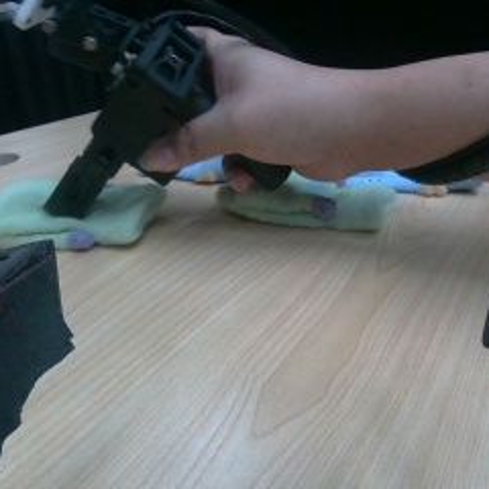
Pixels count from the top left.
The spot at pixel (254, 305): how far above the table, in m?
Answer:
0.000
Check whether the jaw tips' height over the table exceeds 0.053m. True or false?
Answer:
True
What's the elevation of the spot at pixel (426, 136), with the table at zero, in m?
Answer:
0.075
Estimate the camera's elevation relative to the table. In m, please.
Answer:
0.134
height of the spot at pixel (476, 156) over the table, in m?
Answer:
0.068
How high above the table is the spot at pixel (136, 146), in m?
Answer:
0.068
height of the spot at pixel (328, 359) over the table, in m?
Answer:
0.000
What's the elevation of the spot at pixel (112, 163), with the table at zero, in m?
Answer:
0.059
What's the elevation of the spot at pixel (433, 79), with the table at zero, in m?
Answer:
0.101
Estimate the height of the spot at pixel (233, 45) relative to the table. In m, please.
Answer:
0.114
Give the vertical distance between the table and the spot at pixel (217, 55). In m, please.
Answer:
0.109
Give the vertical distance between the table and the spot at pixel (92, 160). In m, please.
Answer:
0.061
